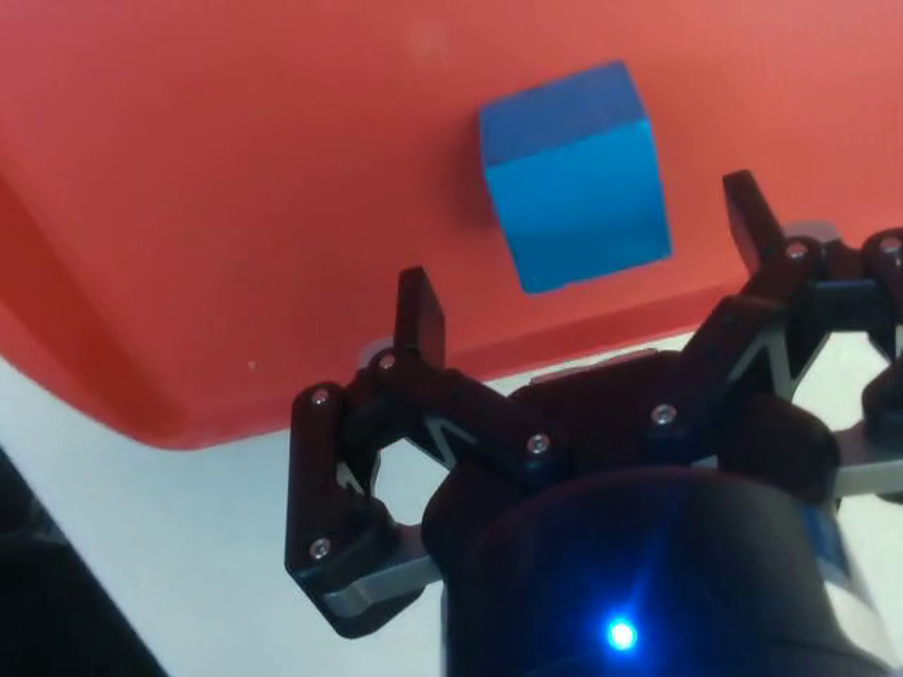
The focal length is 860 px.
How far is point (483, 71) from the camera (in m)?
0.28
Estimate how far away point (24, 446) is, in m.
0.41
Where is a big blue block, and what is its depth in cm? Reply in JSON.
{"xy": [569, 147], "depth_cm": 23.8}
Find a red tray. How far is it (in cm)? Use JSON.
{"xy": [227, 169], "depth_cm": 30.7}
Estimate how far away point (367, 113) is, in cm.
29.2
